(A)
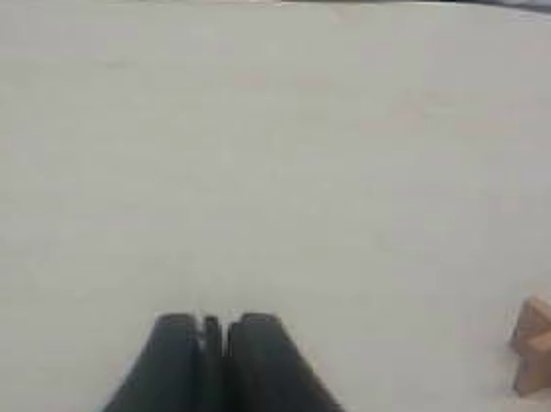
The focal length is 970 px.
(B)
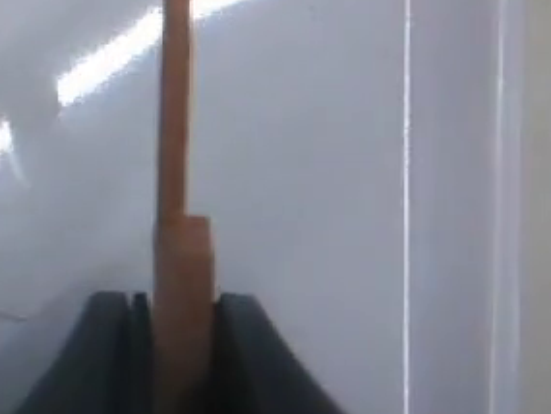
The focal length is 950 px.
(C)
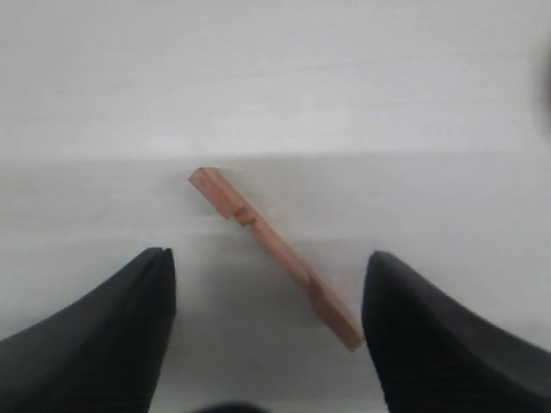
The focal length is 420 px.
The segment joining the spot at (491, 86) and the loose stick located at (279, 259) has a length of 95 mm.
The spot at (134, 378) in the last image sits 91 mm from the camera.
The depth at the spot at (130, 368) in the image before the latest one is 95 mm.
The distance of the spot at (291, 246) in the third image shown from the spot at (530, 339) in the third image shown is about 90 mm.
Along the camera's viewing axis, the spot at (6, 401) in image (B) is 156 mm out.
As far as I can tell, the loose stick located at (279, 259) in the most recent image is 140 mm from the camera.
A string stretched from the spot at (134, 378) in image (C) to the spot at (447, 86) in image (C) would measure 133 mm.
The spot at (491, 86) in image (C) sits 150 mm from the camera.
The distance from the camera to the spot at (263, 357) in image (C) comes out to 152 mm.
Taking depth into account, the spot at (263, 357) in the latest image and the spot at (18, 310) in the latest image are 89 mm apart.
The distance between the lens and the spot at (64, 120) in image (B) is 165 mm.
